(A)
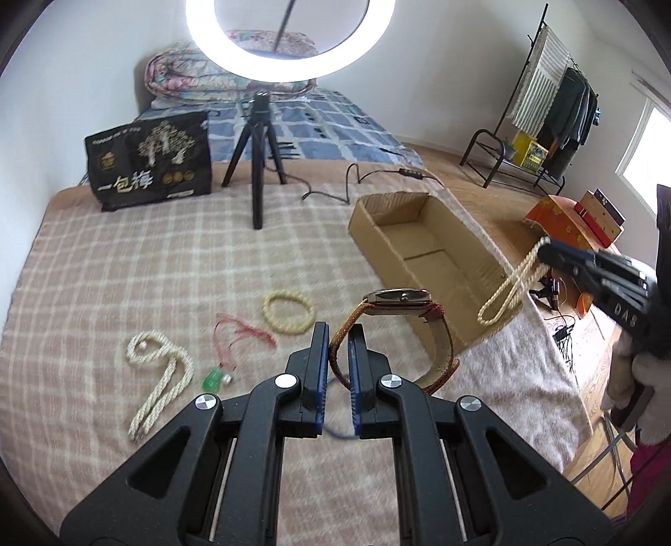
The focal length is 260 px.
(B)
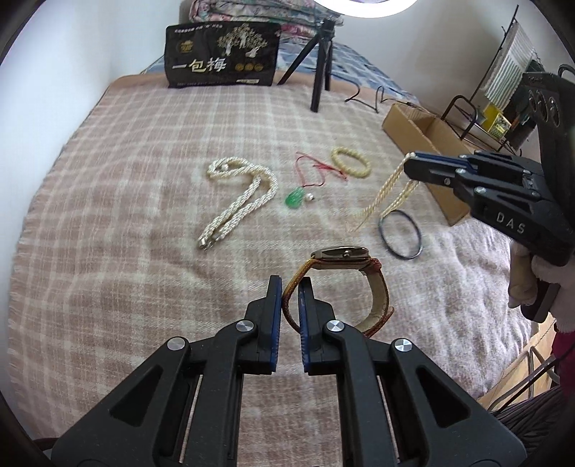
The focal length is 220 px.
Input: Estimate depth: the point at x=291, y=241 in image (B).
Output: about 22.0 centimeters
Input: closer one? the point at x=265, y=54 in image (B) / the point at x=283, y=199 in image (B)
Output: the point at x=283, y=199 in image (B)
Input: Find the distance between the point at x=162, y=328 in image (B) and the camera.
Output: about 15.1 centimeters
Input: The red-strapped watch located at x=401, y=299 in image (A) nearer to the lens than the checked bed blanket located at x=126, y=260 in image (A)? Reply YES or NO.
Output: YES
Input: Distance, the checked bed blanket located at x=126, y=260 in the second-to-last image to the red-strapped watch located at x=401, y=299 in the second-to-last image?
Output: about 36.4 centimeters
